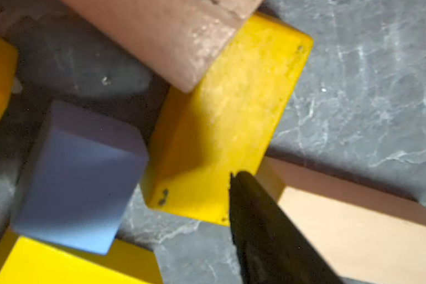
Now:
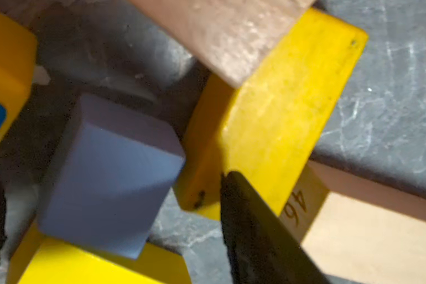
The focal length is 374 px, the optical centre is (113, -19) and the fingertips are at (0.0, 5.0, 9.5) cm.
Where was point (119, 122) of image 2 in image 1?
[87, 127]
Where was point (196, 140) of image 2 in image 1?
[160, 141]
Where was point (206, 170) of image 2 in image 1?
[169, 169]
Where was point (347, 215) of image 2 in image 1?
[303, 207]
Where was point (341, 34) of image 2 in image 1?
[289, 40]
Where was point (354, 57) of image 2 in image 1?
[302, 61]
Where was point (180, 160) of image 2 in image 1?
[144, 160]
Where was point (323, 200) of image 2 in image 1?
[281, 194]
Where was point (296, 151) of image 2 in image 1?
[252, 150]
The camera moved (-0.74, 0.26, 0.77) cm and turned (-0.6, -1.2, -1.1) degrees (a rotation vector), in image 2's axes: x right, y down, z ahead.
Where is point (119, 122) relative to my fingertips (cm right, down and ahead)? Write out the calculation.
In image 1: (87, 127)
Lens distortion: small
With the camera's turn undone = (87, 127) rotated by (0.6, 1.2, 1.1) degrees = (92, 122)
Disparity in x = 92 - 119 = -27 px
Pixels from centre = 92 - 113 = -21 px
Depth = (focal length · move right - pixels from centre · move ahead) / disparity = (374 · (-0.74) - (-21) · 0.77) / (-27) = (-276.76 - (-16.17)) / (-27) = -260.59 / (-27) = 9.7 cm
Right of the camera ≈ 0.2 cm
Down from the camera ≈ 3.4 cm
Offset = (right, down, depth) - fingertips = (0.2, 3.4, 9.7) - (0.0, 5.0, 9.5) = (0.2, -1.6, 0.2) cm
Between the fingers? maybe
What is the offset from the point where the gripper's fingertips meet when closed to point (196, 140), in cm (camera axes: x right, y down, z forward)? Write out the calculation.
In image 1: (160, 141)
Lens distortion: small
With the camera's turn undone = (160, 141) rotated by (0.6, 1.2, 1.1) degrees = (165, 138)
Disparity in x = 165 - 196 = -31 px
Pixels from centre = 165 - 113 = 52 px
Depth = (focal length · move right - pixels from centre · move ahead) / disparity = (374 · (-0.74) - 52 · 0.77) / (-31) = (-276.76 - 40.04) / (-31) = -316.8 / (-31) = 10.2 cm
Right of the camera ≈ 2.3 cm
Down from the camera ≈ 4.1 cm
Offset = (right, down, depth) - fingertips = (2.3, 4.1, 10.2) - (0.0, 5.0, 9.5) = (2.3, -0.9, 0.7) cm
Between the fingers? maybe
